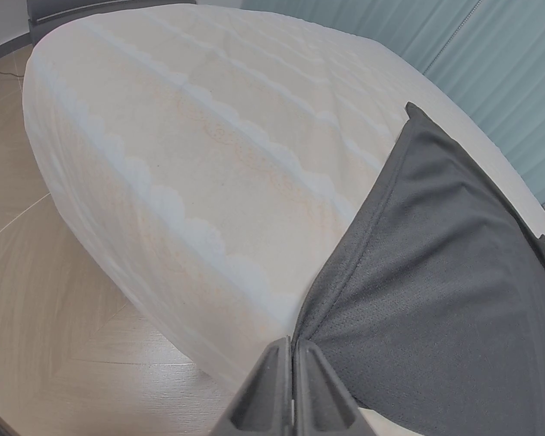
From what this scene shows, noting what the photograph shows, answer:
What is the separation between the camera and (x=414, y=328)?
0.364 ft

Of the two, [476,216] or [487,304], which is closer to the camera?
[487,304]

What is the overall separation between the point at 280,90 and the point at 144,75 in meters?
0.12

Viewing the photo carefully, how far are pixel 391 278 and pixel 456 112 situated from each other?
3.119 feet

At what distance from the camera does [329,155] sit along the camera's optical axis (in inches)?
6.51

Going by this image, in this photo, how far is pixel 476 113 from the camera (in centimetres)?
102.5

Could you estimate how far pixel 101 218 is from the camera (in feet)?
0.45

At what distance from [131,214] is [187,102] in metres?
0.09

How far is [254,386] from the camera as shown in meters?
0.06

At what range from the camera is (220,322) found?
10.9cm

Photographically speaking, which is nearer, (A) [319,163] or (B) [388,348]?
(B) [388,348]

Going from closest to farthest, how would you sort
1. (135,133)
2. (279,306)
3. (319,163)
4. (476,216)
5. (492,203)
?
(279,306), (135,133), (319,163), (476,216), (492,203)

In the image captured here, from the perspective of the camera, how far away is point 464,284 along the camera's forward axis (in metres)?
0.14

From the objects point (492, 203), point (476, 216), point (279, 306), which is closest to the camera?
point (279, 306)

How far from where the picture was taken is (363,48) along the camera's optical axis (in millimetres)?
584

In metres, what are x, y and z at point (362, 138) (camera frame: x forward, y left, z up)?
(0.203, -0.087, 0.080)

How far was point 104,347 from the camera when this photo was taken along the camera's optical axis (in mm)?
357

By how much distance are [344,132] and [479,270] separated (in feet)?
0.59

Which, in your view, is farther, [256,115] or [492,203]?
[492,203]

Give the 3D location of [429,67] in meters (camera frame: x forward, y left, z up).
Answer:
(1.076, -0.980, 0.991)

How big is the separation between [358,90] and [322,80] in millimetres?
68

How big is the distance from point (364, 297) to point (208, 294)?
0.08m

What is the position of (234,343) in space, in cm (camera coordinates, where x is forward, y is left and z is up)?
(10.9, 2.1, -6.7)
